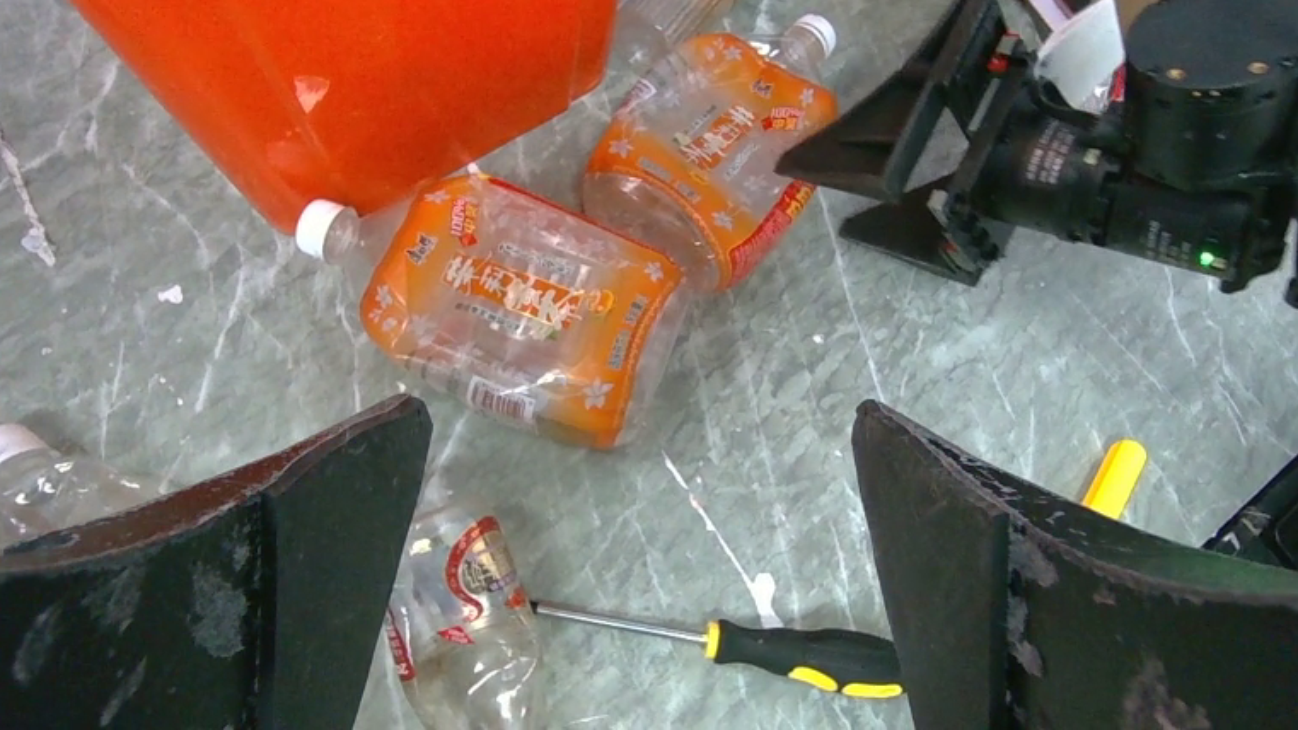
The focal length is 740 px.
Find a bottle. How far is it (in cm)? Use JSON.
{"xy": [683, 188], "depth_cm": 38.3}
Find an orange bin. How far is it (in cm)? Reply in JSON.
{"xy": [355, 43], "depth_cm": 31.3}
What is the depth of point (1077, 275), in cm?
48.1
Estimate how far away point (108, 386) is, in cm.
37.6
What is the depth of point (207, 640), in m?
0.08
